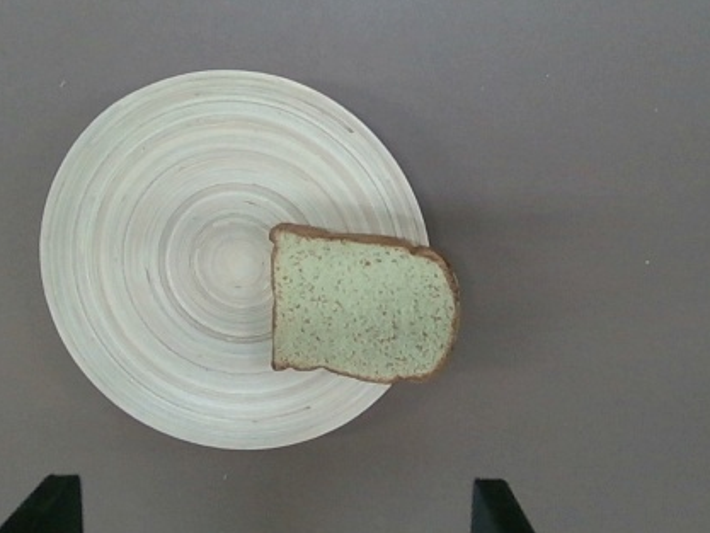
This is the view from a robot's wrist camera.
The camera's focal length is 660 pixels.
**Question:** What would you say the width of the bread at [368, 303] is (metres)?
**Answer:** 0.140

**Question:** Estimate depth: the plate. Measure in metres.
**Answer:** 0.509

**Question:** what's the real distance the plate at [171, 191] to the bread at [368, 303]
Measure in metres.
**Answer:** 0.174

